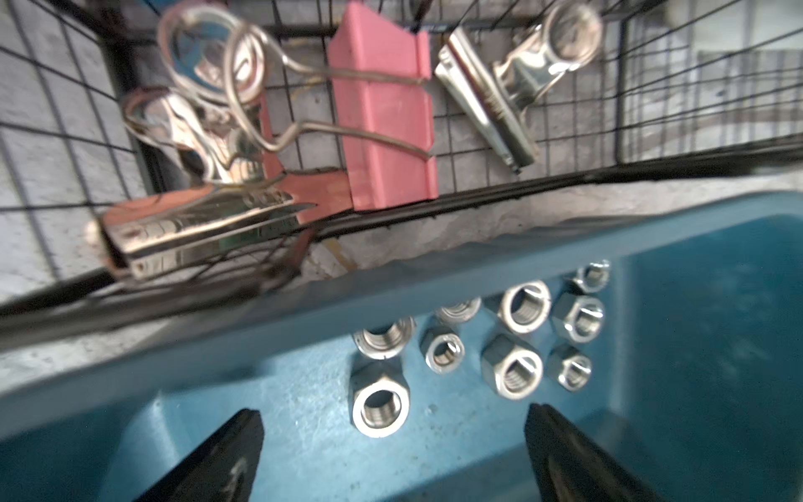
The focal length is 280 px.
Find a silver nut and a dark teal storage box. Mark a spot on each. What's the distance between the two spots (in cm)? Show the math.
Silver nut: at (578, 312), depth ≈ 13.4 cm
Dark teal storage box: at (690, 403), depth ≈ 12.0 cm
Difference across the image ≈ 5.1 cm
Depth difference = 13.4 − 12.0 = 1.4 cm
Distance = √(difference across the image² + depth difference²) = √(5.1² + 1.4²) = 5.3 cm
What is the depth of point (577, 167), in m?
0.13
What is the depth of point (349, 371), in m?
0.12
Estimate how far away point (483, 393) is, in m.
0.14
